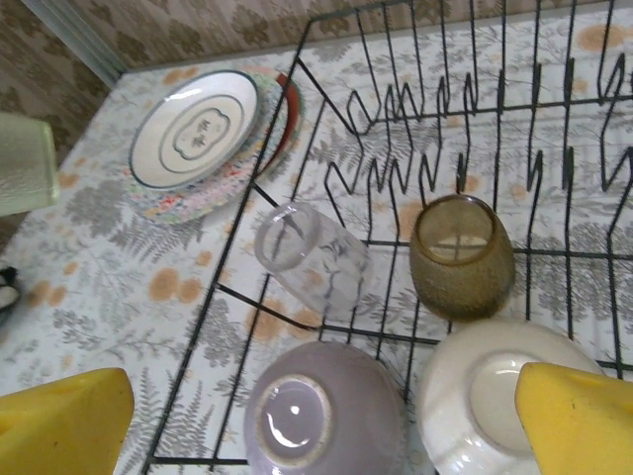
[request] Which side of the amber cup do I nudge, right or left, so it ends up closer to the middle of the image?
[reply] Right
[request] In the unaltered camera image, is the amber cup to the right or left of the gripper?
[reply] Right
